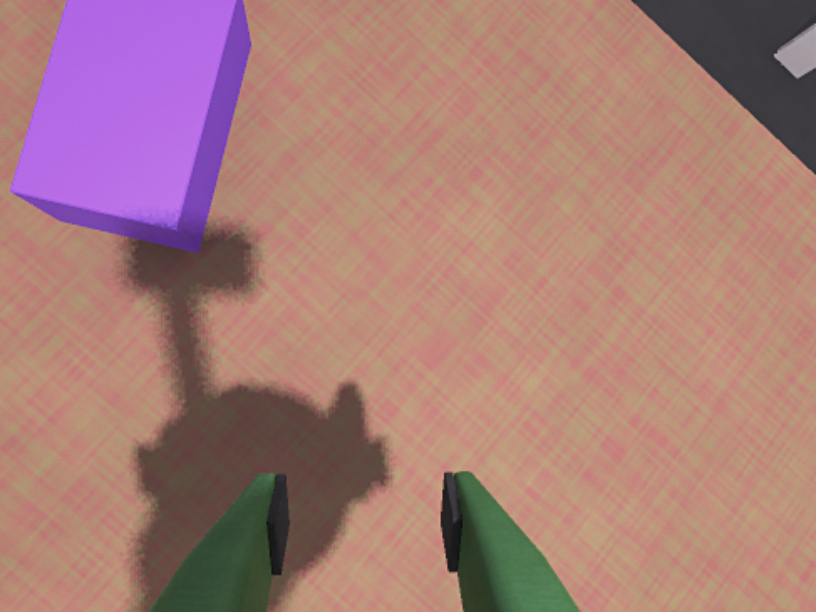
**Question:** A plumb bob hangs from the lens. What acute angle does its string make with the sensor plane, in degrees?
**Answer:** 78

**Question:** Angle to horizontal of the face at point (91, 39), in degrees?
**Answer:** 0

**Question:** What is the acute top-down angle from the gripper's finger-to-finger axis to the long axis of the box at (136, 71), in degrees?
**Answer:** 78

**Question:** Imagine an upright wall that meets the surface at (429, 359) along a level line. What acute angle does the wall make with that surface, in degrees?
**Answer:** 90

